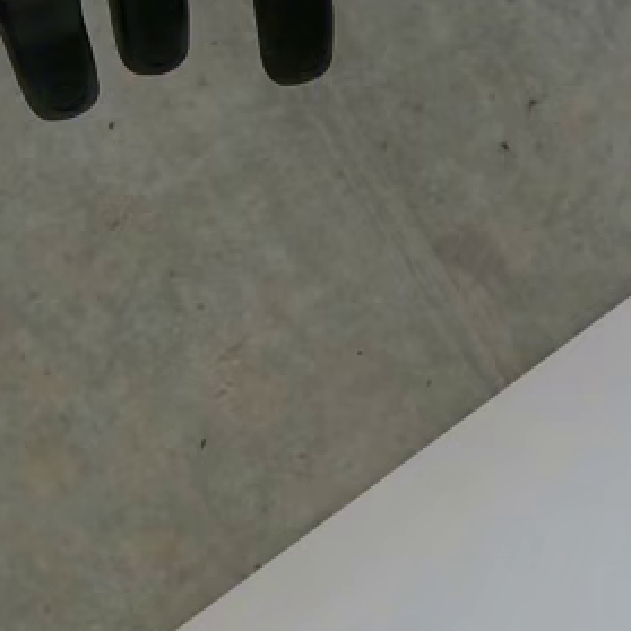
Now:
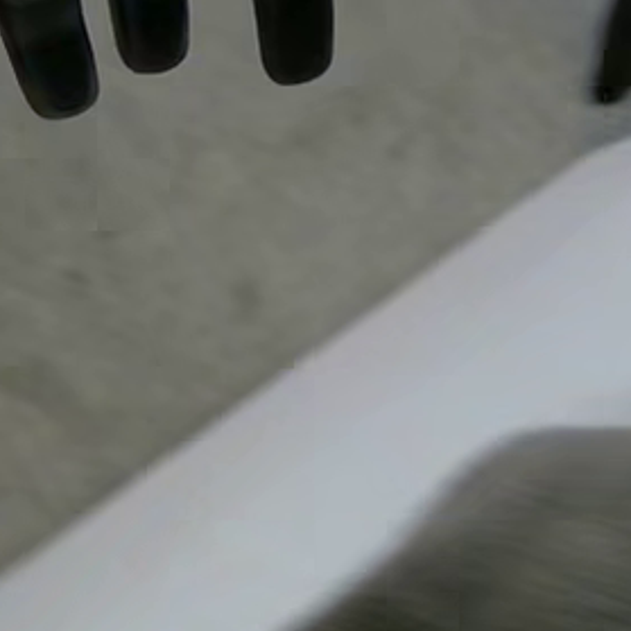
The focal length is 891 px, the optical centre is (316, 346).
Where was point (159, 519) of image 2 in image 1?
[608, 378]
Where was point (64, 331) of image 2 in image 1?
[494, 201]
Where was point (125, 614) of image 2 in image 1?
[605, 462]
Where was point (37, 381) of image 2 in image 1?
[471, 250]
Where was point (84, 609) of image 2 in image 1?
[554, 458]
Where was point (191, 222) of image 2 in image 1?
[612, 85]
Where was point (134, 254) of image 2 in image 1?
[558, 121]
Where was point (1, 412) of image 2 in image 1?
[440, 280]
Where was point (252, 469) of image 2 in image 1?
out of view
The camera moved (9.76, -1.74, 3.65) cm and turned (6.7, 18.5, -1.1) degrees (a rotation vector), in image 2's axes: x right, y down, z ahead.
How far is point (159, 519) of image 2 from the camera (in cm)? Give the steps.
In image 1: (608, 378)
Lens distortion: small
Without the rotation = (608, 378) rotated by (-6.7, -18.5, 1.1) degrees = (310, 483)
Disparity in x = 310 - 159 = 151 px
Pixels from centre = 310 - 316 = -6 px
Depth = (focal length × move right - pixels from centre × move ahead) / disparity = (891 × 9.76 - (-6) × 3.65) / 151 = (8696.16 - (-21.9)) / 151 = 8718.06 / 151 = 57.7 cm
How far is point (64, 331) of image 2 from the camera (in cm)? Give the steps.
In image 1: (494, 201)
Lens distortion: small
Without the rotation = (494, 201) rotated by (-6.7, -18.5, 1.1) degrees = (204, 309)
Disparity in x = 204 - 64 = 140 px
Pixels from centre = 204 - 316 = -112 px
Depth = (focal length × move right - pixels from centre × move ahead) / disparity = (891 × 9.76 - (-112) × 3.65) / 140 = (8696.16 - (-408.8)) / 140 = 9104.96 / 140 = 65.0 cm
